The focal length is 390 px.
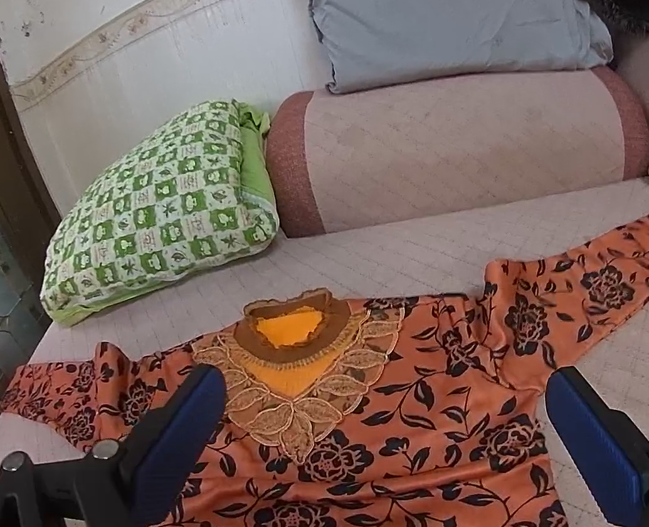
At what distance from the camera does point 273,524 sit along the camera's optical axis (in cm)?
28.9

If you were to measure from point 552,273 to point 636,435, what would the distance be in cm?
44.3

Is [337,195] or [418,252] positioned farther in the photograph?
[337,195]

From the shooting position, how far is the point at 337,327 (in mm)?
476

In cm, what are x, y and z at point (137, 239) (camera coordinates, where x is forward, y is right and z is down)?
(61.2, -32.8, -3.9)

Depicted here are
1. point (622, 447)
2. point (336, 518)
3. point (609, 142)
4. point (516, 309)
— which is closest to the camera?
point (622, 447)

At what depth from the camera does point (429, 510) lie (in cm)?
26.3

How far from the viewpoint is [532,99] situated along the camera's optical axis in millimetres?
605

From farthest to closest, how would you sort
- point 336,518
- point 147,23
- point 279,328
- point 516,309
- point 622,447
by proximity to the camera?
point 147,23 → point 279,328 → point 516,309 → point 336,518 → point 622,447

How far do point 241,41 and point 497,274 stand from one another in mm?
811

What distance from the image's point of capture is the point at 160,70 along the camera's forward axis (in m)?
0.88

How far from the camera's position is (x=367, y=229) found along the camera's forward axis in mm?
688

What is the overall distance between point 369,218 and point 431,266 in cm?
20.0

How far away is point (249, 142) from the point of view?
778mm

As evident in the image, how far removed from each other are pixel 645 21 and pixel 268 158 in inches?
35.80

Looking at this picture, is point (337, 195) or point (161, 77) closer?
point (337, 195)

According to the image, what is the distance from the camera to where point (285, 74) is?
0.86m

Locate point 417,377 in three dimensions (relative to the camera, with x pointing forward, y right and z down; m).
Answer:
(0.387, 0.097, 0.122)

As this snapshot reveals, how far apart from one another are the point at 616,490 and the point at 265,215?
2.100 ft

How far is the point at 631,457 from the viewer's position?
55 mm

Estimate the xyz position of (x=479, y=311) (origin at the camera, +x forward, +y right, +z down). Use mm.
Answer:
(426, 182, 59)

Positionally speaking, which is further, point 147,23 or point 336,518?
point 147,23

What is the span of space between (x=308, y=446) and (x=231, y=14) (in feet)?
3.04
